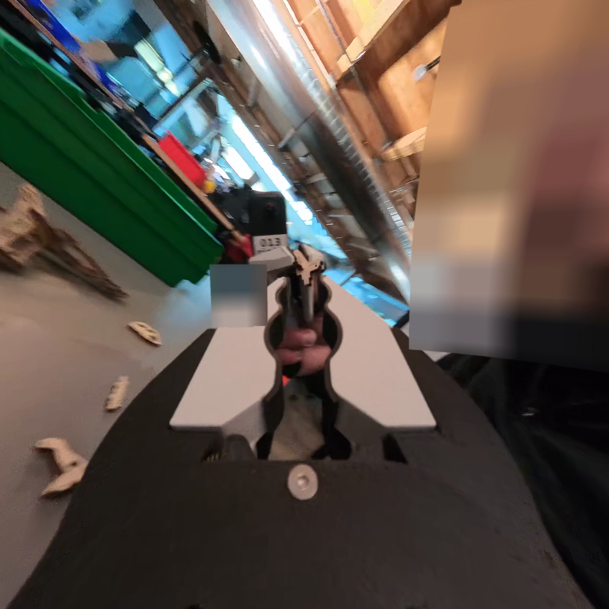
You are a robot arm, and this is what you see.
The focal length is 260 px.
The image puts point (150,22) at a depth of 489 cm.
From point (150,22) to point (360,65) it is 466 cm.
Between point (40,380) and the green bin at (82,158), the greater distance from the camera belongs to the green bin at (82,158).
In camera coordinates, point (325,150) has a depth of 409 cm.
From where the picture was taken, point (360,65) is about 322 cm away.
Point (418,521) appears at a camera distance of 4 cm.
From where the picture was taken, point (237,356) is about 8 cm away.
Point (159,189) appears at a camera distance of 32 cm.
